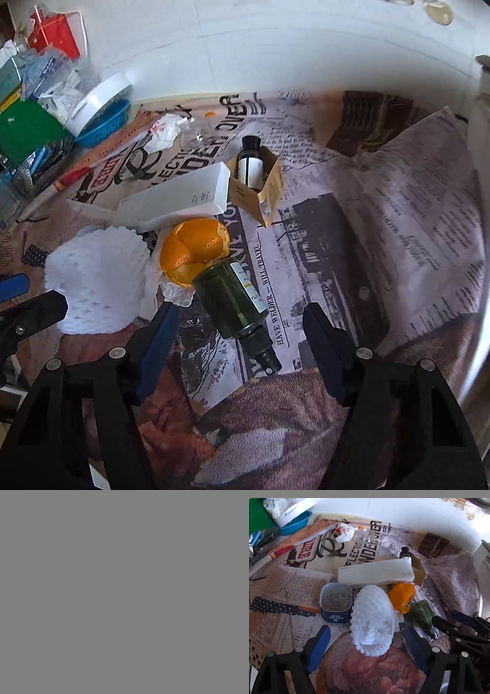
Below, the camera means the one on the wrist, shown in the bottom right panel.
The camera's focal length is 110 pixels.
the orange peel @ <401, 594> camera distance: 19.1 centimeters
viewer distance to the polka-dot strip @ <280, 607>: 17.6 centimeters
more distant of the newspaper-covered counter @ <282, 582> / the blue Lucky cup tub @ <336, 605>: The newspaper-covered counter
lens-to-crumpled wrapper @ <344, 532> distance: 28.2 centimeters
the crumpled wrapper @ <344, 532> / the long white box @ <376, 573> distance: 18.0 centimeters
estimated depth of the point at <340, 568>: 22.4 centimeters
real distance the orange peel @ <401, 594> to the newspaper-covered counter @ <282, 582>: 26.8 centimeters
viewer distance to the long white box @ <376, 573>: 21.1 centimeters
